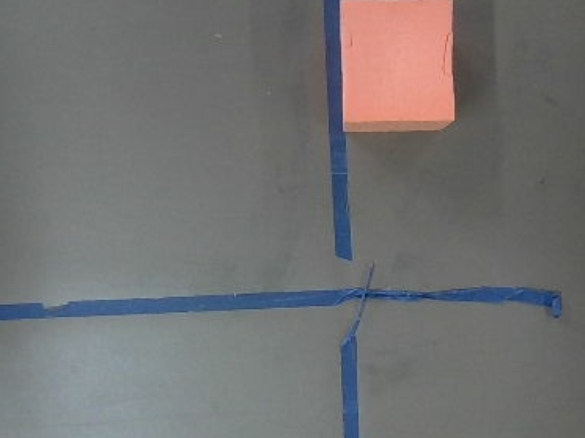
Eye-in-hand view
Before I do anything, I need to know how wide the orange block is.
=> 2.3 in, roughly.
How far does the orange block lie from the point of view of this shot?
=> Roughly 15.3 in.
